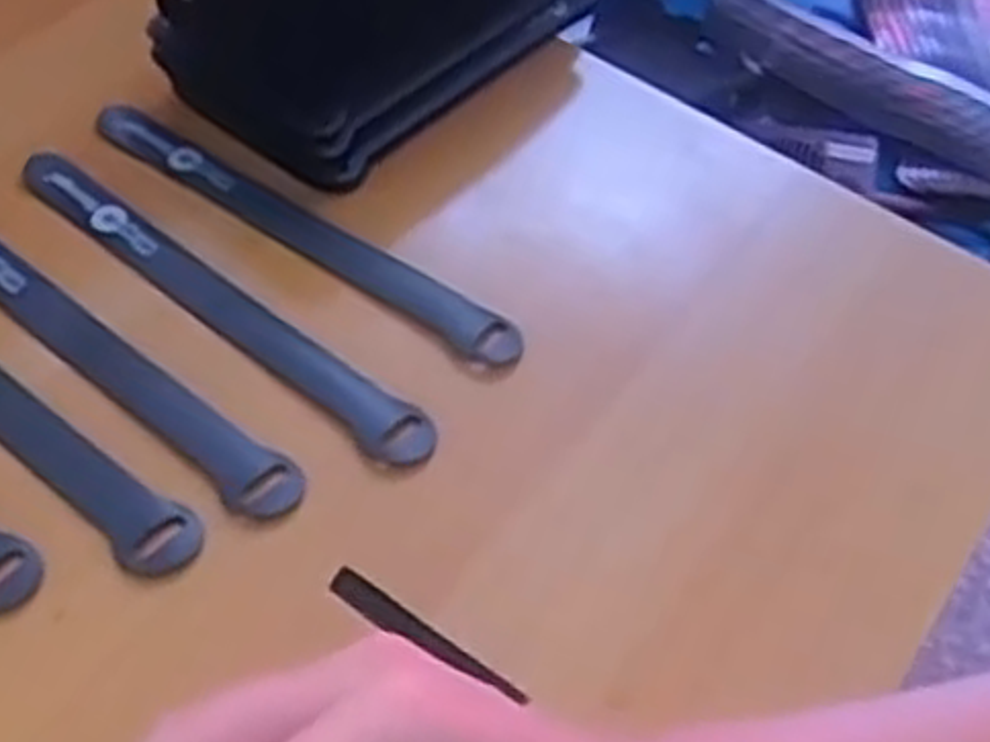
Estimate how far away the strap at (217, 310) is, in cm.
49.7
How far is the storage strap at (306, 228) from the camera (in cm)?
52.3
